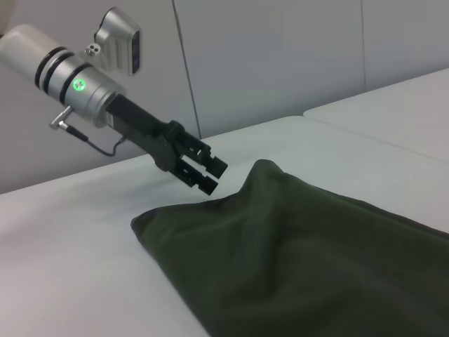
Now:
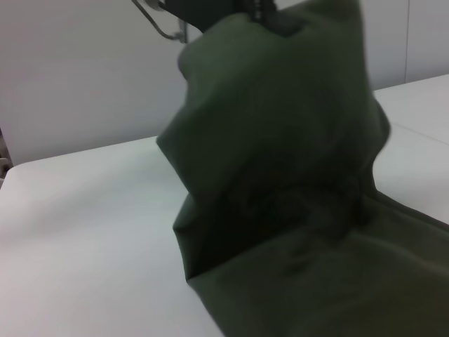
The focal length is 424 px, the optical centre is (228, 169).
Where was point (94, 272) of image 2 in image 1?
[66, 304]
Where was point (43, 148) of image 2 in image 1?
[11, 180]
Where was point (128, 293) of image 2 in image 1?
[101, 322]
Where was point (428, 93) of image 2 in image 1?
[387, 100]
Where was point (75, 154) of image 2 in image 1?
[44, 184]
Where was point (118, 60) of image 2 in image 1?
hidden
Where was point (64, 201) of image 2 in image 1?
[34, 233]
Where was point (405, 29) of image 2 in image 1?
[361, 41]
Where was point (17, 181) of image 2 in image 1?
out of view
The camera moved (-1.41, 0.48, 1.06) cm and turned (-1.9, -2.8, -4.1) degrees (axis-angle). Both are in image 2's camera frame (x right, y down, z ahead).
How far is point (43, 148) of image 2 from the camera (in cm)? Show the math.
In image 1: (11, 180)
Lens distortion: small
With the camera's turn undone = (11, 180) rotated by (1.9, 2.8, 4.1) degrees = (37, 151)
Shift in x = 37 - 43 = -6 px, too small to triangulate
Estimated depth: about 72.8 cm
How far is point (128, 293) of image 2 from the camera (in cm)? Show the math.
In image 1: (101, 322)
Lens distortion: small
With the camera's turn undone = (101, 322) rotated by (1.9, 2.8, 4.1) degrees = (115, 296)
Shift in x = 115 - 128 = -13 px
Pixels from centre = 115 - 228 = -113 px
Depth = (focal length * move right - pixels from centre * move ahead) / shift = (424 * (-1.41) - (-113) * 1.06) / (-13) = (-597.84 - (-119.78)) / (-13) = -478.06 / (-13) = 36.8 cm
